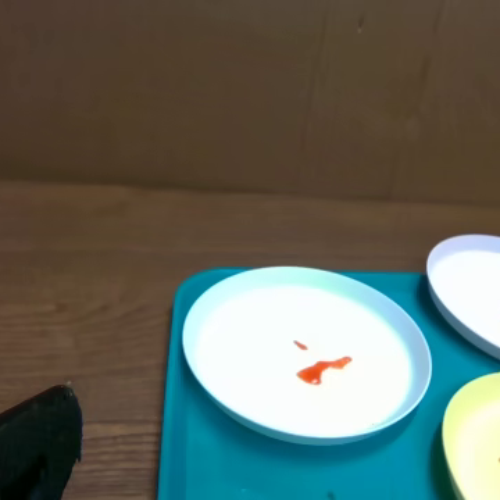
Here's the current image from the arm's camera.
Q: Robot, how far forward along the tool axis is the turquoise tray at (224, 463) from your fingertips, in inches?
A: 4.4
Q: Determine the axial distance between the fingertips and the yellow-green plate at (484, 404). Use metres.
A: 0.165
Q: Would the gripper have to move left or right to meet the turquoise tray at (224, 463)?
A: left
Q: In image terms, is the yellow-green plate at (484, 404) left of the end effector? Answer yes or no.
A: No
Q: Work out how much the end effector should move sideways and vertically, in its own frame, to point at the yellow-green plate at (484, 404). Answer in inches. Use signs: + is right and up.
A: (5.1, -6.4)
